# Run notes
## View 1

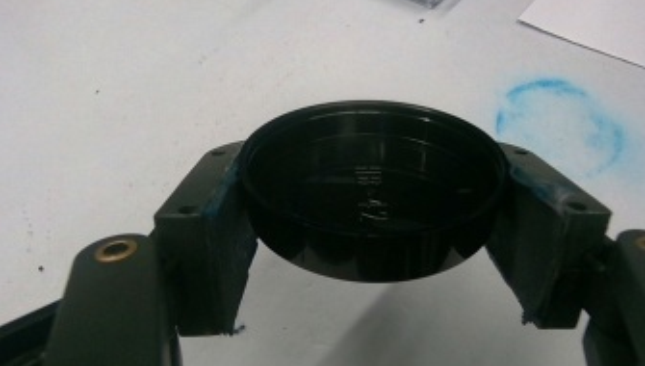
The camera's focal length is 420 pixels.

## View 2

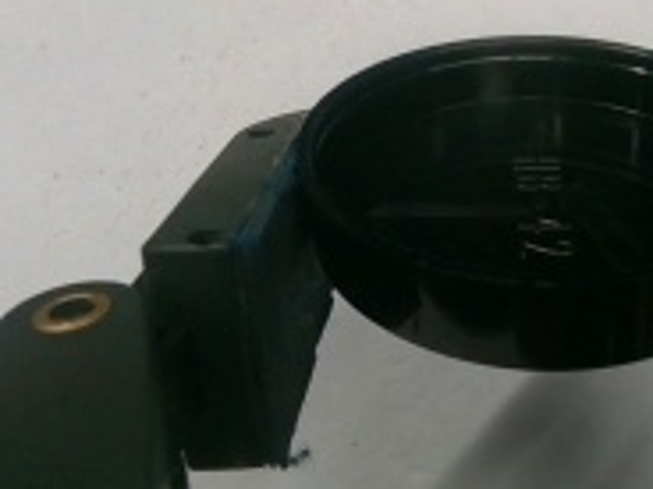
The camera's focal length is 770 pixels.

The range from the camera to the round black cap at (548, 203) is 0.102 m.
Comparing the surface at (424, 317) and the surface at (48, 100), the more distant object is the surface at (48, 100).
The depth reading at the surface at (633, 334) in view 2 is 0.076 m.
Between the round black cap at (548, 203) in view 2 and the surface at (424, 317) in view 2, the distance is 0.032 m.
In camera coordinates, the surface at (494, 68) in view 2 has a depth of 0.106 m.
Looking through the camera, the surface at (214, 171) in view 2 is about 0.095 m away.
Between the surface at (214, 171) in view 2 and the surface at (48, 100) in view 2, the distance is 0.123 m.
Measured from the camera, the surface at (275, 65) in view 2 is 0.186 m away.
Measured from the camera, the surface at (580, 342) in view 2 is 0.076 m away.
